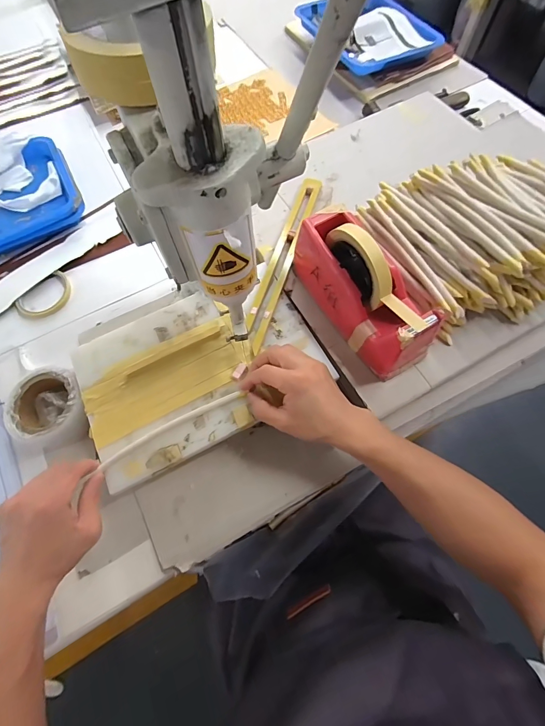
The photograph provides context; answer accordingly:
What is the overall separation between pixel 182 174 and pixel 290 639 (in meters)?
0.53

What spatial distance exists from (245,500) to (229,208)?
1.170 ft

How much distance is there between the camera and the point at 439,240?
43.2 cm

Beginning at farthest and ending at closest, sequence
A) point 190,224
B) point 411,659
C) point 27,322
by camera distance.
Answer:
point 27,322
point 411,659
point 190,224

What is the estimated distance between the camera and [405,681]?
0.29m

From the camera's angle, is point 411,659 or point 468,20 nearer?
point 411,659

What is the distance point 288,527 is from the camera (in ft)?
1.91

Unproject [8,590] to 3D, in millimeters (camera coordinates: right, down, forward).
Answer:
(-235, 200, 317)

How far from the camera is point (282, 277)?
489 mm

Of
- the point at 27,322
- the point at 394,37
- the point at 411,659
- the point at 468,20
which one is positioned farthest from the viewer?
the point at 468,20

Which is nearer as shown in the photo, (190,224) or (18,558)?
(190,224)

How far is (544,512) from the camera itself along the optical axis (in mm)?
1201

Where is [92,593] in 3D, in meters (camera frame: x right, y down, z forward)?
(-0.208, 0.264, 0.419)

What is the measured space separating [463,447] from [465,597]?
2.893 ft

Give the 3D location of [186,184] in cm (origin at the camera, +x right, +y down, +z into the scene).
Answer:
(-5.2, -10.9, 20.3)

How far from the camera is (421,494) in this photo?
0.39 m

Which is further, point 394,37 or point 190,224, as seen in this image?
point 394,37

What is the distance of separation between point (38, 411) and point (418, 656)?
0.49m

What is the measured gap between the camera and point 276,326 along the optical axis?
0.47 metres

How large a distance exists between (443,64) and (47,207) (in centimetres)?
83.0

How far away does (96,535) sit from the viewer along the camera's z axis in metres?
0.36

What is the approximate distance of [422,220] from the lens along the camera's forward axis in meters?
0.45

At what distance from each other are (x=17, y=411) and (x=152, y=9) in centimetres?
47.3
